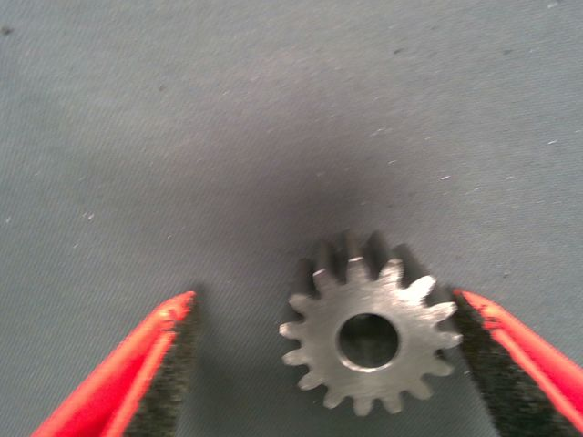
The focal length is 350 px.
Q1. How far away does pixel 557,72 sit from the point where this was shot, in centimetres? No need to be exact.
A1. 9 cm

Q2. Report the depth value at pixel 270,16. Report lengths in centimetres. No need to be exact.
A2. 9 cm

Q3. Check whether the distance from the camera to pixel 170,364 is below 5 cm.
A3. no

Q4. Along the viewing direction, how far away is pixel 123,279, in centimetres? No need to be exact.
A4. 11 cm

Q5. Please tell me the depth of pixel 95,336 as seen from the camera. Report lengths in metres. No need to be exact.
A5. 0.11 m

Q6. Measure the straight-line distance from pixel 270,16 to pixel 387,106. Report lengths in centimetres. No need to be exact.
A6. 4 cm

